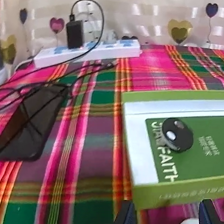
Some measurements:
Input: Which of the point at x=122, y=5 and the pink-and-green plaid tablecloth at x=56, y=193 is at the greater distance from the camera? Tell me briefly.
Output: I'd go with the point at x=122, y=5.
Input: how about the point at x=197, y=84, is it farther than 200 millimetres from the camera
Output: yes
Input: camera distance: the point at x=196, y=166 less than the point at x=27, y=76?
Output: yes
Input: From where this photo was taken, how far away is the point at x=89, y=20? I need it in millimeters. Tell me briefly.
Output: Approximately 545 millimetres.
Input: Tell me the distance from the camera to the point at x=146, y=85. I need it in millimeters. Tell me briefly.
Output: Looks like 355 millimetres.
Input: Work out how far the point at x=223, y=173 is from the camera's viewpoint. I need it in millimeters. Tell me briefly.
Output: Roughly 187 millimetres from the viewpoint.
